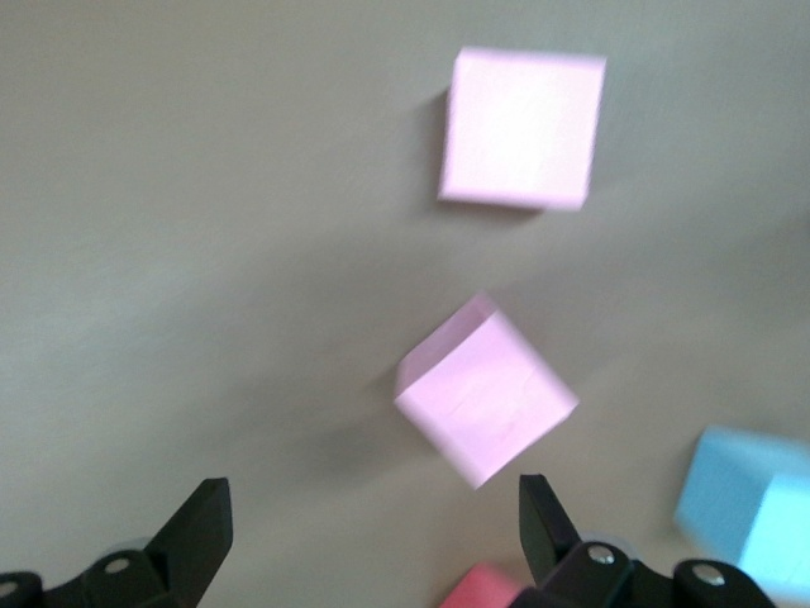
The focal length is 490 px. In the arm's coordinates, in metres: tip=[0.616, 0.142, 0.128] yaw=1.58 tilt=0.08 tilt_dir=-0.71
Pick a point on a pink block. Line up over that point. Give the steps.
Pink block: pixel (524, 108)
Where the gripper would land: (398, 368)
Error right in the image ~ 0.061 m
Error up in the image ~ 0.134 m
Image right, in the arm's axes = (cos(yaw), sin(yaw)) = (cos(1.58), sin(1.58)) = (-0.009, 1.000)
Image up, in the arm's axes = (-sin(yaw), cos(yaw)) = (-1.000, -0.009)
Move = error right * image right + error up * image up = 0.061 * (-0.009, 1.000) + 0.134 * (-1.000, -0.009) = (-0.135, 0.060) m
Target = tip + move = (0.616, 0.142) + (-0.135, 0.060) = (0.481, 0.202) m
Length of the move = sqrt((-0.135)**2 + 0.060**2) = 0.148 m
Already lined up (within 0.02 m)? 0.148 >= 0.02, so no
